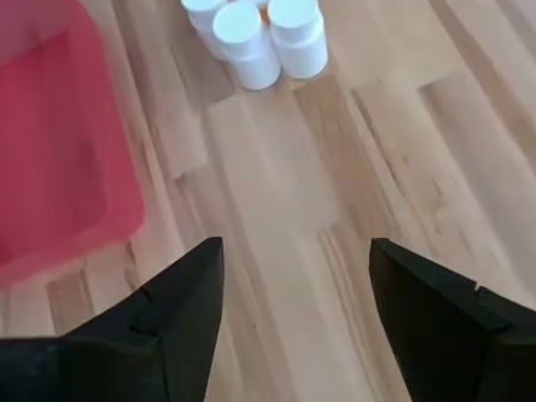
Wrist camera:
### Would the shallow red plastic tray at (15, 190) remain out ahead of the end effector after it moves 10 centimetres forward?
Yes.

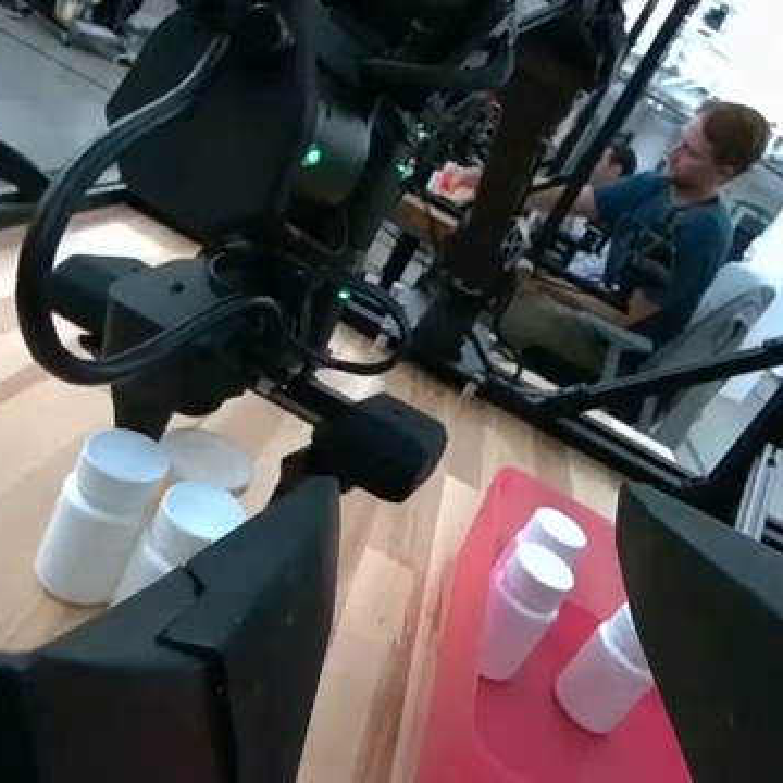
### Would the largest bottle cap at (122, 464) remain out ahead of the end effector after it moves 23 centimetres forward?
No.

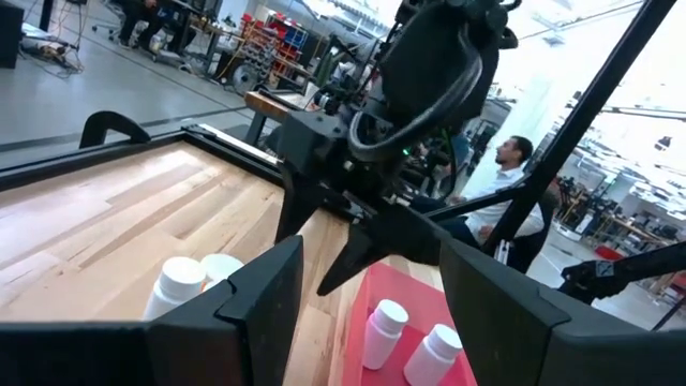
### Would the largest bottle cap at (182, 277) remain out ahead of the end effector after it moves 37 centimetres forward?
No.

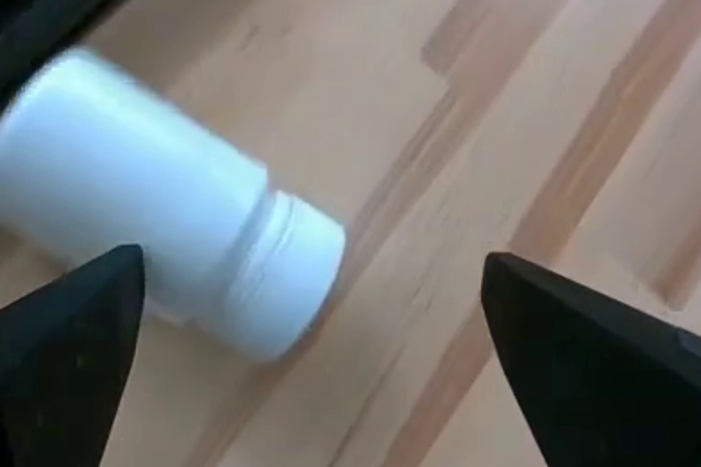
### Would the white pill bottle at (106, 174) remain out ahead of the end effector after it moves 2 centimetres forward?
No.

